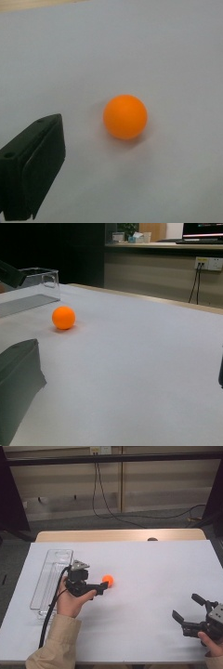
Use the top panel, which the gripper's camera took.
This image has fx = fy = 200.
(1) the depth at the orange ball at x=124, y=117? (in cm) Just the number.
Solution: 16.8
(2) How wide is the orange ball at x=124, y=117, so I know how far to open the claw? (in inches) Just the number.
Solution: 1.5
